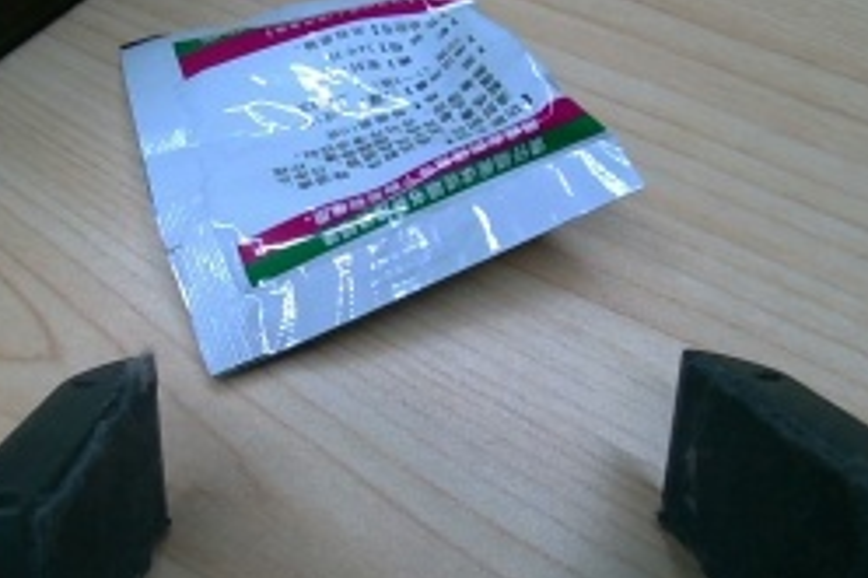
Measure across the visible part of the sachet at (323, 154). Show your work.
True span ≈ 6.5 cm
Opposite edges: (155, 216), (546, 74)
Span in the image = sqrt((546 - 155)^2 + (216 - 74)^2) = 416 px
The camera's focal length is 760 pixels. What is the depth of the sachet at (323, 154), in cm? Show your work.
Distance from the camera = focal length * true span / span in the image = 760 * 6.5 / 416 = 11.9 cm
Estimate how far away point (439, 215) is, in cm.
11.3
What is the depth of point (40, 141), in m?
0.140
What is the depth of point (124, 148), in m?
0.139
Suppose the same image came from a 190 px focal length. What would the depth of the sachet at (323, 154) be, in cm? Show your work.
Distance from the camera = focal length * true span / span in the image = 190 * 6.5 / 416 = 3.0 cm
